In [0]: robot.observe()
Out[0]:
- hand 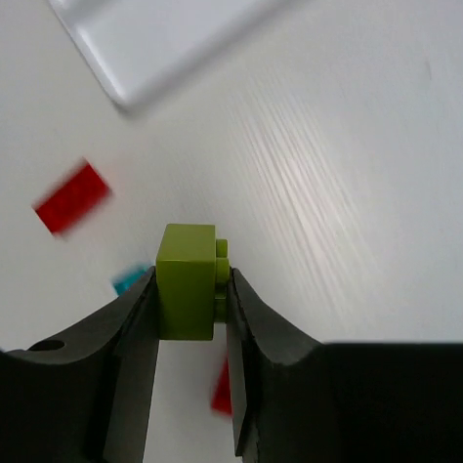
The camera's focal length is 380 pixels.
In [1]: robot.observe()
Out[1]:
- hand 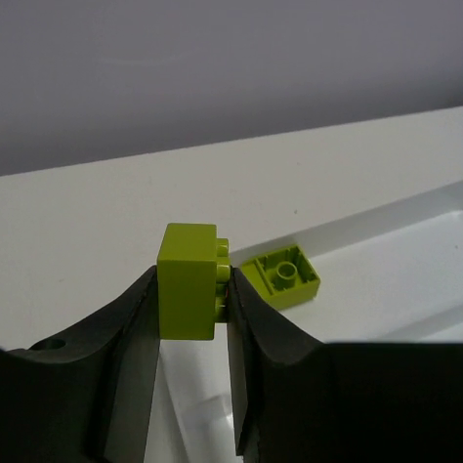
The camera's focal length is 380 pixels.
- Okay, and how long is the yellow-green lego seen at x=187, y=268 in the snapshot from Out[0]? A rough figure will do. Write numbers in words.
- Four centimetres.
